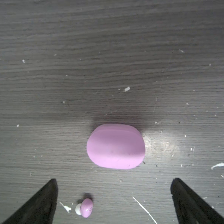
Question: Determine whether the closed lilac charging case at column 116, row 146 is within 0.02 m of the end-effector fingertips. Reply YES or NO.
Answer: NO

